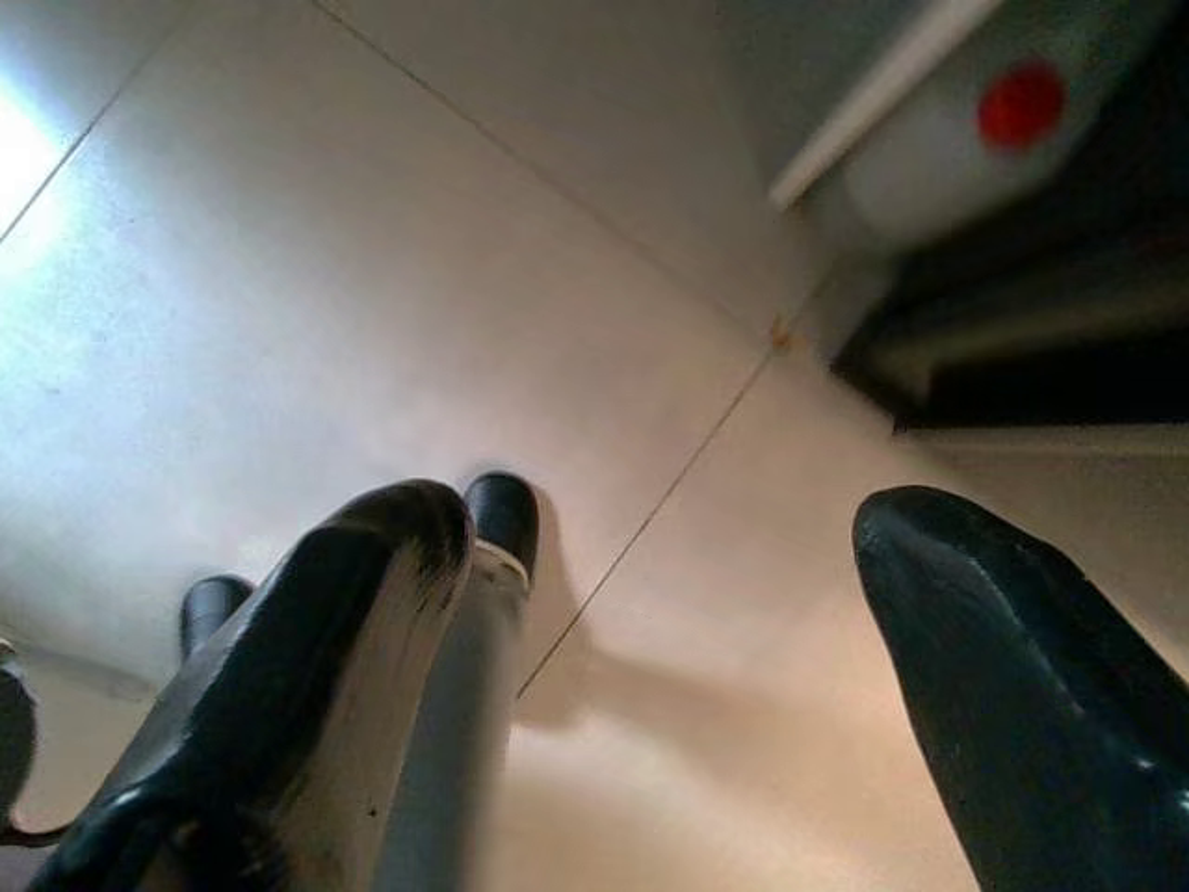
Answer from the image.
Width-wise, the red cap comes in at 5.7 cm.
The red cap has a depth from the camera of 43.9 cm.
